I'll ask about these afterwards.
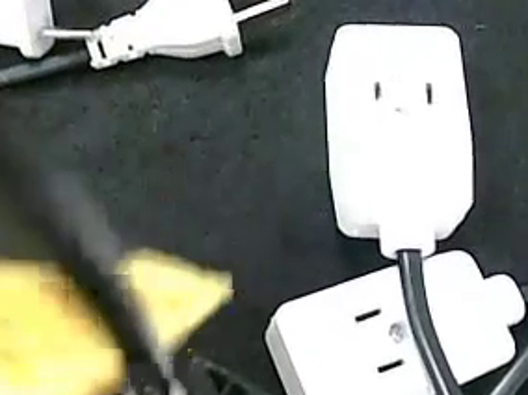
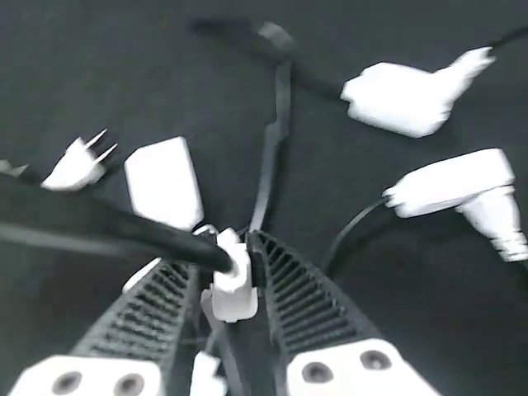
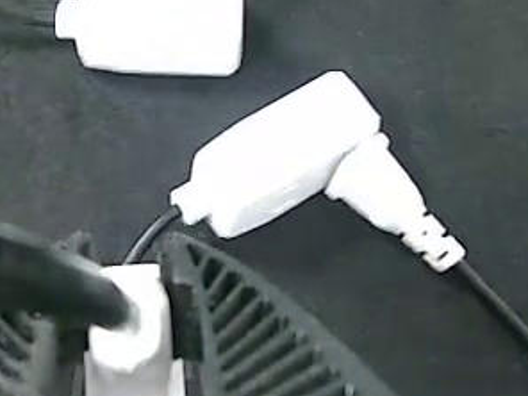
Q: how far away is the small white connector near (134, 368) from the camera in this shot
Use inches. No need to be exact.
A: 5
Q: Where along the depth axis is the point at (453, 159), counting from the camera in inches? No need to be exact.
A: 9
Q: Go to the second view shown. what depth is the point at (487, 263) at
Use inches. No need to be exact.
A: 8
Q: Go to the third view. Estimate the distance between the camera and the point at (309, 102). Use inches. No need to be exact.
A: 8
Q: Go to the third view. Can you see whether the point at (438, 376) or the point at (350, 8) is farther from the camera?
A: point at (350, 8)
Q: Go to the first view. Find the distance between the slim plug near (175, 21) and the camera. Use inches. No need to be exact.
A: 9
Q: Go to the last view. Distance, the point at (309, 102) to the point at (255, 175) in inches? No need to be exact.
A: 1
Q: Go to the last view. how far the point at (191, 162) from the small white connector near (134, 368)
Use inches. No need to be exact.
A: 5
